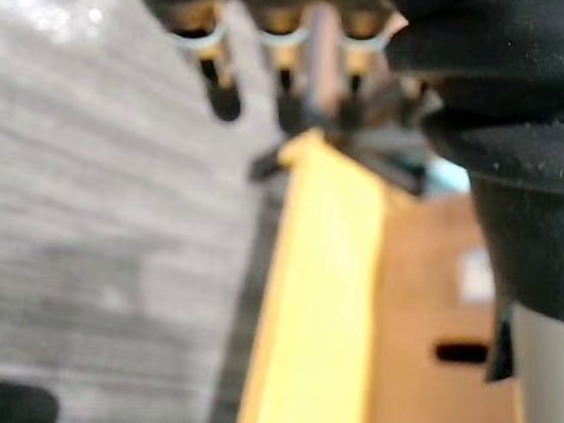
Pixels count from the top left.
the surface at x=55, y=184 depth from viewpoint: 53 centimetres
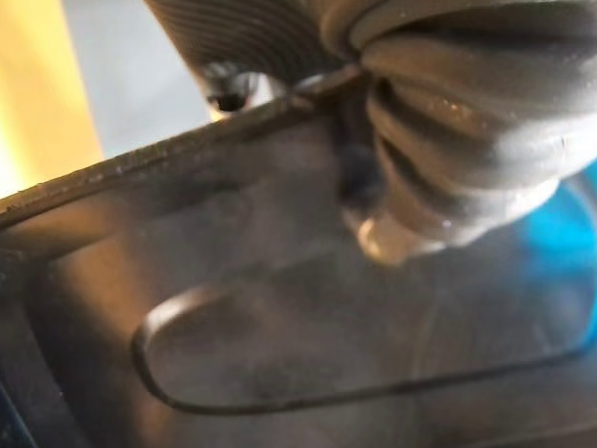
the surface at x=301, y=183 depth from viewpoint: 8 centimetres
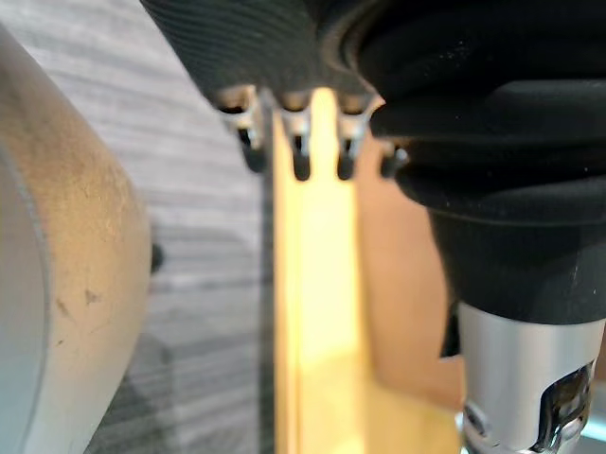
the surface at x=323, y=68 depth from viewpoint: 9 centimetres
